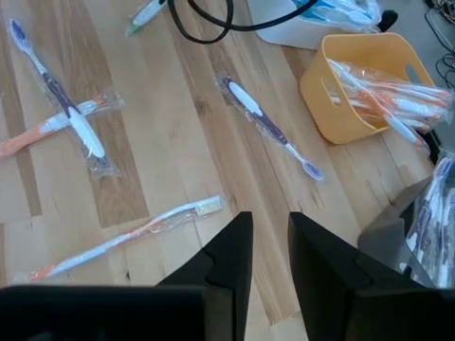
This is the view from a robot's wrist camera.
Robot, how far forward along the gripper's axis is the toothbrush located at (251, 105) from your fingertips?
a) 14.7 centimetres
b) 31.7 centimetres
c) 3.2 centimetres
d) 6.9 centimetres
-> b
